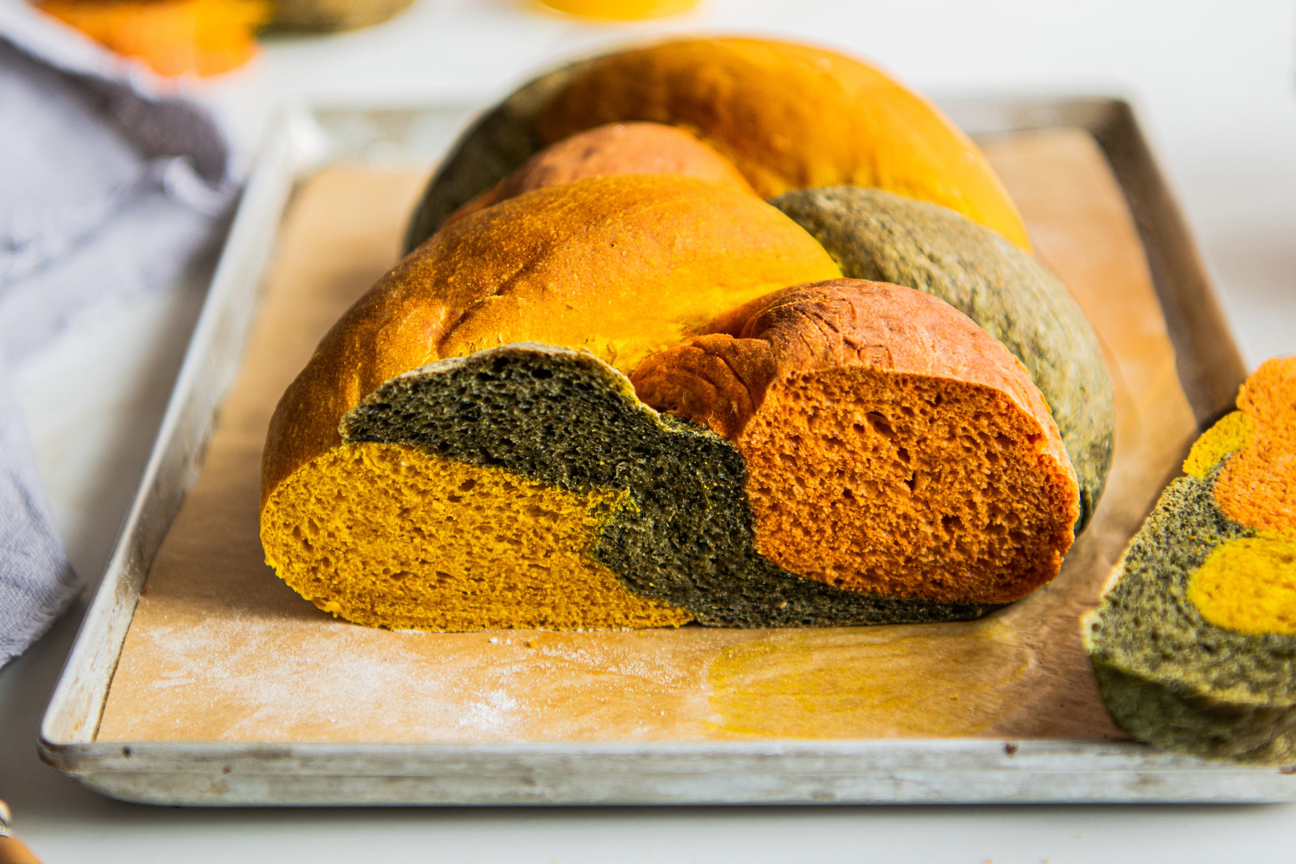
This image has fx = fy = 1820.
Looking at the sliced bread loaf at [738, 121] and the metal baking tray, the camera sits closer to the metal baking tray.
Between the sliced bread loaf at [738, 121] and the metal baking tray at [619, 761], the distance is 20 centimeters.
